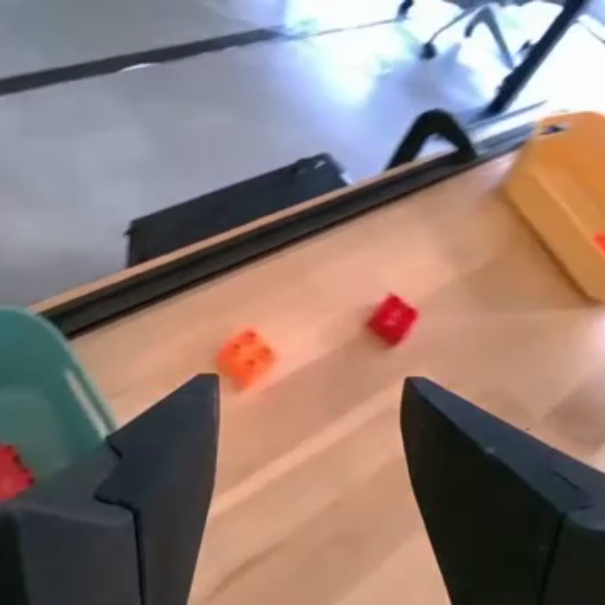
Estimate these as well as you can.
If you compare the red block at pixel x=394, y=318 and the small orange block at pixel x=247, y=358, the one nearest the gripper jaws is the small orange block.
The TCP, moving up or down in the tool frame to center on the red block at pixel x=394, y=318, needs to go 10.9 cm down.
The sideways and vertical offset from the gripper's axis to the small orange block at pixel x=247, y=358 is 2.1 cm left and 11.7 cm down.
